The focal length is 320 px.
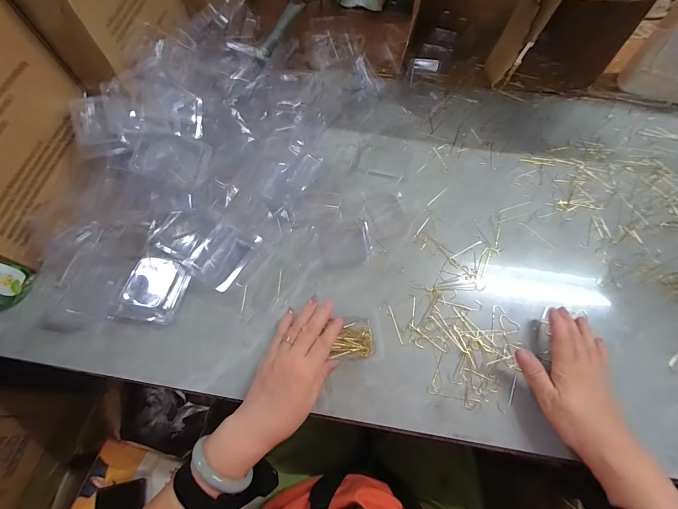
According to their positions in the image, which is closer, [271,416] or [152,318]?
[271,416]

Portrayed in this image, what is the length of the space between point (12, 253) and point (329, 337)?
43.1 cm

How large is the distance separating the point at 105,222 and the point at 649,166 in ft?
2.866

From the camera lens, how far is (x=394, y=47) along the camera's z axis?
71.1cm

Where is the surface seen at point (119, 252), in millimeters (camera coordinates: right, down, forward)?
(-330, -3, 483)

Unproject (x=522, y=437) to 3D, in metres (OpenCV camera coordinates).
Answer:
(0.206, 0.206, 0.359)

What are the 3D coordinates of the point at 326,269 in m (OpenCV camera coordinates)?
(-0.018, 0.021, 0.454)

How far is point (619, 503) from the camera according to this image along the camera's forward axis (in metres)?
0.286

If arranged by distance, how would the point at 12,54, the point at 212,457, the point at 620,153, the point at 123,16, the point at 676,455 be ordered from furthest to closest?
the point at 620,153 > the point at 123,16 > the point at 12,54 > the point at 676,455 > the point at 212,457

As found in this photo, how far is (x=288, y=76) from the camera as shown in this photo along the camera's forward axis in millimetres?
542

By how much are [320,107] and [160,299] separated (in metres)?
0.407

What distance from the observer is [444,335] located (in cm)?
40.7

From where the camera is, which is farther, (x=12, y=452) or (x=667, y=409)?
(x=12, y=452)

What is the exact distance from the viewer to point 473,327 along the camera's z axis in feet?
1.351

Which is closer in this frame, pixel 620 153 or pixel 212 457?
pixel 212 457

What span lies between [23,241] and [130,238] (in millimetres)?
123

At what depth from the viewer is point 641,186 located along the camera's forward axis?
516 millimetres

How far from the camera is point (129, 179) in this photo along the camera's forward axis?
1.574 feet

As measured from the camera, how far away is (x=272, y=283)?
444 millimetres

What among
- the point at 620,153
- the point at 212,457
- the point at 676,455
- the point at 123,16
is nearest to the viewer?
the point at 212,457

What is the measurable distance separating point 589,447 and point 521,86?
61.3 cm

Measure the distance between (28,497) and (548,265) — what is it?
95.3 cm

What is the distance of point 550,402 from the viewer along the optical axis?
0.336 meters
